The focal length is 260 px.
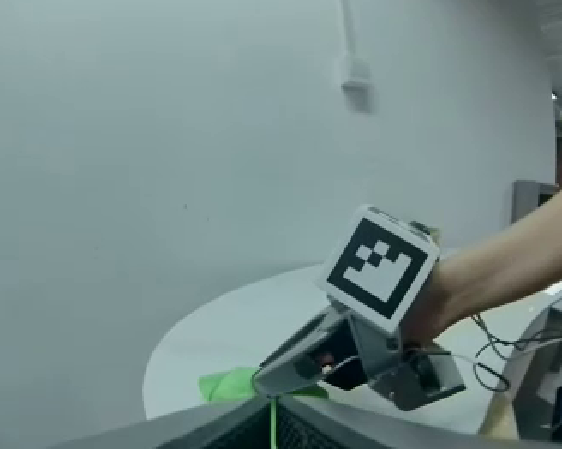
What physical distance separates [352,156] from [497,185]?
0.96 m

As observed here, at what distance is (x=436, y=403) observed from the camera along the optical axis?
0.781 feet

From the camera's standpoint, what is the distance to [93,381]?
23.02 inches

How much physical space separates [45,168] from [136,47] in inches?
15.20

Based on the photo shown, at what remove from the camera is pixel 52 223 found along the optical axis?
0.53 metres

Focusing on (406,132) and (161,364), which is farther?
(406,132)

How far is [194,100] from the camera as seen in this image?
2.078ft

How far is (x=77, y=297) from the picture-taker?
562mm

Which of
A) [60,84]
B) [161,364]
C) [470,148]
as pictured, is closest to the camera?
[161,364]

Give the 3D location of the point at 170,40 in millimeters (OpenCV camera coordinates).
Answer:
(-281, -496, 592)

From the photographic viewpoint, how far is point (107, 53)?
1.765 ft

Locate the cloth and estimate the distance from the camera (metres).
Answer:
(237,386), 0.224 metres

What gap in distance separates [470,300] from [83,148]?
30.69 inches

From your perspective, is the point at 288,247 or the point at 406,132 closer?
the point at 288,247

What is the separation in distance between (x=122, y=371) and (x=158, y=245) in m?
0.41

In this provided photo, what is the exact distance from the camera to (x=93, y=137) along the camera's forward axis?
0.55 meters

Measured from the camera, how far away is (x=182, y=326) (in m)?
0.47

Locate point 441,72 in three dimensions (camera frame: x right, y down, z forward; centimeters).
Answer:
(65.4, -64.1, 92.5)
